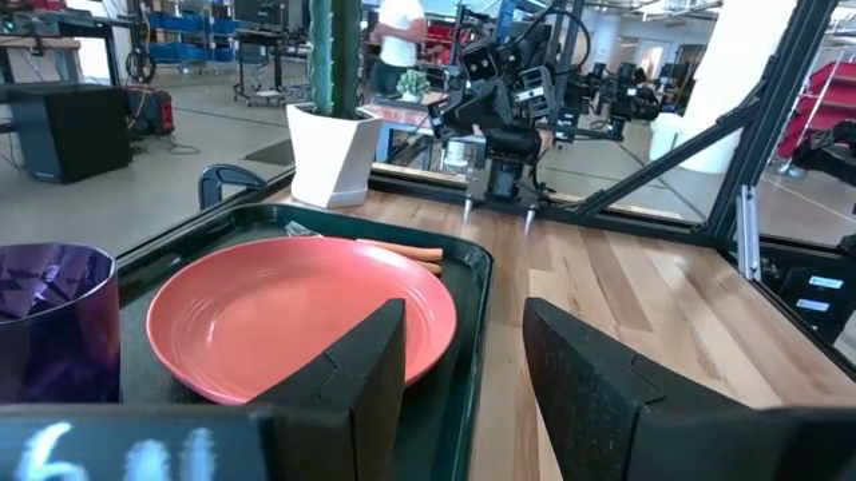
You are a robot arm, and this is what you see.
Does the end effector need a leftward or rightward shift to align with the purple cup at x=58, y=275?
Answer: Going by the photo, left.
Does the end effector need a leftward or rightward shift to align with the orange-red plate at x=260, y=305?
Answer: Going by the photo, left.
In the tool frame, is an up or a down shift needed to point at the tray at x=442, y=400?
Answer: In the gripper frame, pointing straight at the tray at x=442, y=400 requires the gripper to move down.
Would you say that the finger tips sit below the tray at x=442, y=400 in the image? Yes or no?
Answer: No.
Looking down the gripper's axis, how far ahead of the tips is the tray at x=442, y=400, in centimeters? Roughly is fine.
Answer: Around 18 cm to go.
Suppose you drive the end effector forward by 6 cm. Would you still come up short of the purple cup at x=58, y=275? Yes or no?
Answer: yes
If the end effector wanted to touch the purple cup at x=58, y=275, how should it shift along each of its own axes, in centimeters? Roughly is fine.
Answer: Move 23 cm left, 5 cm down and 14 cm forward.
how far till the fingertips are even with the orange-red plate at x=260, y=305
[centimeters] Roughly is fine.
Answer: About 27 cm, forward only.
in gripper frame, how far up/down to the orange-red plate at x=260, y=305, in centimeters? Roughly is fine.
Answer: The gripper should go 14 cm down.
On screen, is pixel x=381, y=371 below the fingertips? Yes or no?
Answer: Yes.
